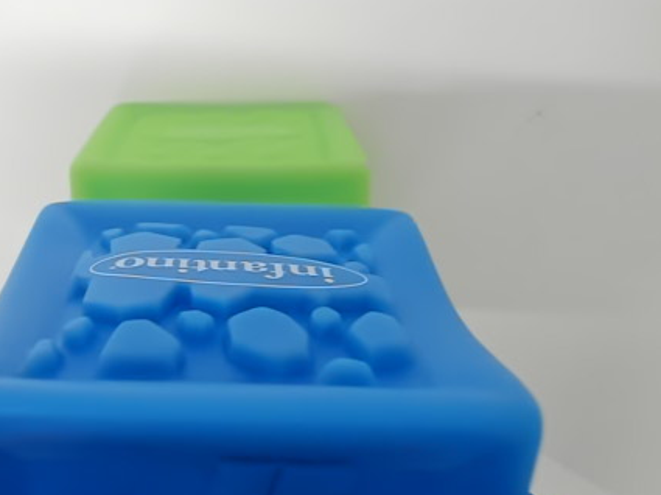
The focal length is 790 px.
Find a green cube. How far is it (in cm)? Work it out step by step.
Location: (150, 151)
Opposite edges: (83, 148), (365, 154)
Apparent size = sqrt((365 - 83)**2 + (154 - 148)**2) = 282 px
Real size ~ 5.4 cm
Distance = focal length * real size / apparent size = 790 * 5.4 / 282 = 15.1 cm
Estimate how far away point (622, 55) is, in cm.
18.9
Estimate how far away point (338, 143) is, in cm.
15.8
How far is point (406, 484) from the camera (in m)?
0.074
